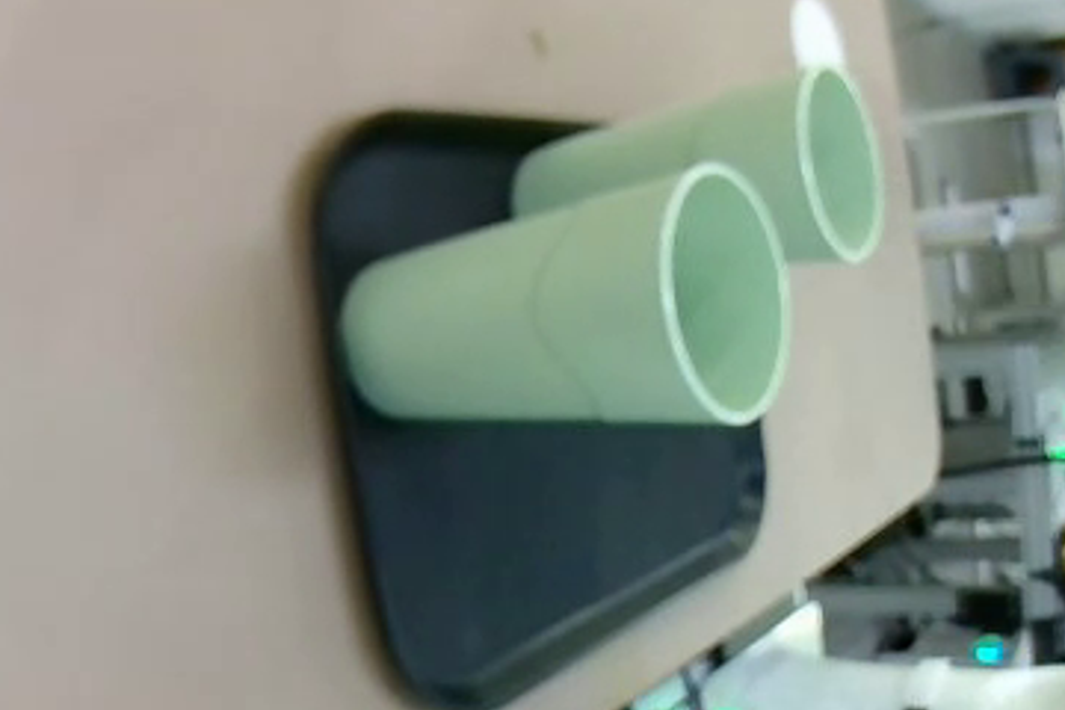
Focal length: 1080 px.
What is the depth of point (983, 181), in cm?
326.2
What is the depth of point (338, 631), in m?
0.414
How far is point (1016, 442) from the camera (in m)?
2.210
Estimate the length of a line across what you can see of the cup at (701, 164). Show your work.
Physical size ≈ 16.9 cm
Edge pixels: (522, 164), (880, 164)
Size in pixels = 880 − 522 = 358 px
